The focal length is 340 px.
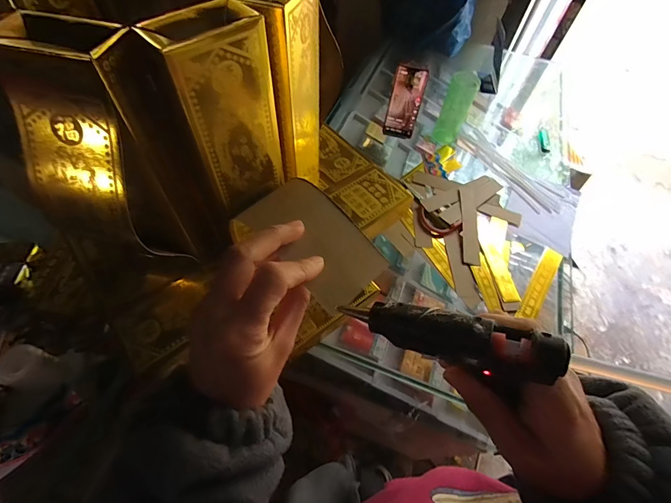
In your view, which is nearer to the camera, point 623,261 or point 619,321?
point 619,321

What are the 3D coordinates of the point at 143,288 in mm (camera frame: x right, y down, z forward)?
(-173, 33, 302)

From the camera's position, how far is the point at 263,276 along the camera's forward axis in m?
0.193

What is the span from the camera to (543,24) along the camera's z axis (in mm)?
1934

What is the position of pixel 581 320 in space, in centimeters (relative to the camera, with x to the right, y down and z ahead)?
(62.7, 17.6, 85.8)

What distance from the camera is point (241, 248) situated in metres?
0.203

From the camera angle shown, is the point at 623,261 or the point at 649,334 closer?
the point at 649,334

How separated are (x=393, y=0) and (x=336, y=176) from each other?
905 mm

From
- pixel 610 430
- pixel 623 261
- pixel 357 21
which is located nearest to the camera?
pixel 610 430

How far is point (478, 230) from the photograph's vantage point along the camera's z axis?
698 millimetres

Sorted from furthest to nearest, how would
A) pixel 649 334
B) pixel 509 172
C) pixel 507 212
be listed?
pixel 649 334
pixel 509 172
pixel 507 212

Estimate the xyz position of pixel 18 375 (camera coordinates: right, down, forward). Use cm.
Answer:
(-41.5, 16.2, 43.9)

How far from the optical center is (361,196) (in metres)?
0.382

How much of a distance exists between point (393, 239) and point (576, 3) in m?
1.096

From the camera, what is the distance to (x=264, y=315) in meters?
0.192

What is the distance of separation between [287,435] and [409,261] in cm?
57.0

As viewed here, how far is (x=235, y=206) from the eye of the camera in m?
0.278

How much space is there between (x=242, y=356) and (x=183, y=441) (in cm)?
5.7

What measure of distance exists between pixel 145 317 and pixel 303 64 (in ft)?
0.805

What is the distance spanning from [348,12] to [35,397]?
1.293 m

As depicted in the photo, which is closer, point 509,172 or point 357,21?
point 509,172

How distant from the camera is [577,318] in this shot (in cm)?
86.1

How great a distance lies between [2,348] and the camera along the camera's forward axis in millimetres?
479
